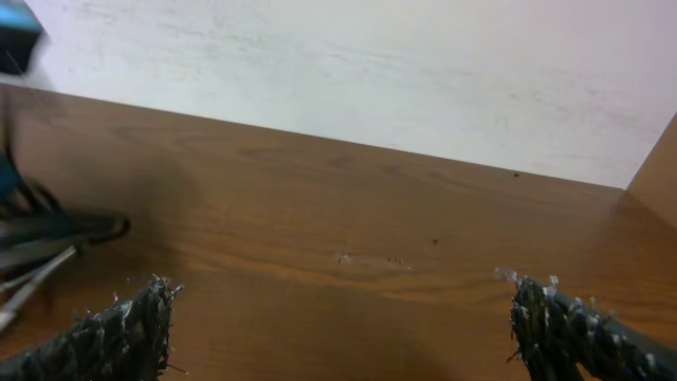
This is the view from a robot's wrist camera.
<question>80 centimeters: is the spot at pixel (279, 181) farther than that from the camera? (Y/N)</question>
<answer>N.</answer>
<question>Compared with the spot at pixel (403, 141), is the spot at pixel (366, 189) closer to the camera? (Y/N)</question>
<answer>Y.</answer>
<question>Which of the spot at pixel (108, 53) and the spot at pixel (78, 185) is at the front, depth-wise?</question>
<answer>spot at pixel (78, 185)</answer>
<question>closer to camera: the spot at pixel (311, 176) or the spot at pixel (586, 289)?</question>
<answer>spot at pixel (586, 289)</answer>
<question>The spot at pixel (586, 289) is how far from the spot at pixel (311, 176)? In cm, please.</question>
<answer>35.6</answer>
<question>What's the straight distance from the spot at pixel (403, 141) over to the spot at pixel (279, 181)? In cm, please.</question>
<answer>24.9</answer>
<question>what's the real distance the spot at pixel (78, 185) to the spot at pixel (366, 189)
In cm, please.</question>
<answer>34.8</answer>
